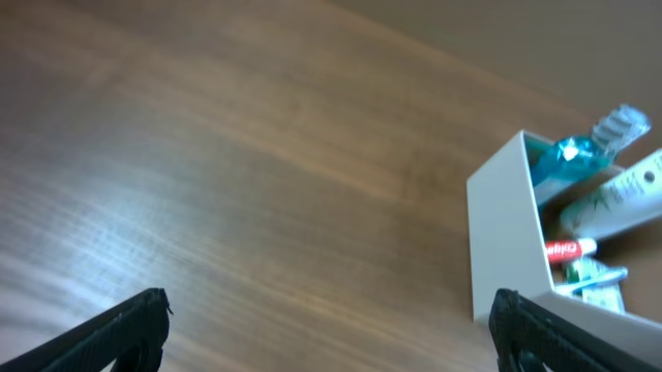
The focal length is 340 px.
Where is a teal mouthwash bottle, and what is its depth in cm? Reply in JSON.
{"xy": [580, 155], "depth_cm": 31.6}
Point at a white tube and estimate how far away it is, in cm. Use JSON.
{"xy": [622, 206], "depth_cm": 35.1}
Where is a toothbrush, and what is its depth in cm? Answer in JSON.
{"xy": [614, 274], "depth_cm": 37.5}
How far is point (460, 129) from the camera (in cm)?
50.5
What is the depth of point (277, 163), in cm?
37.7
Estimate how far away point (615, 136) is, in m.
0.299
